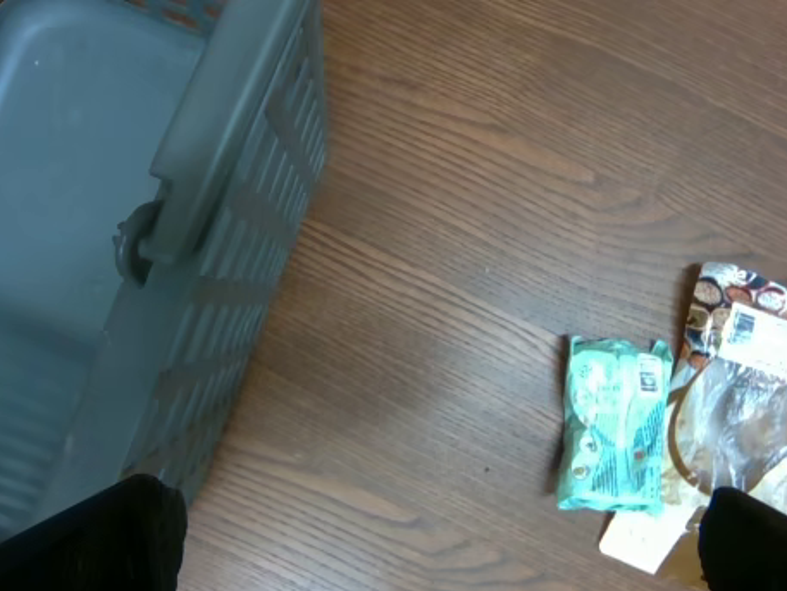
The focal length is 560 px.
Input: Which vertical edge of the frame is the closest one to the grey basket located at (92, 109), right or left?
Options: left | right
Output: left
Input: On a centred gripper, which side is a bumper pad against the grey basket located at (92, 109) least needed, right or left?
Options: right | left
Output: right
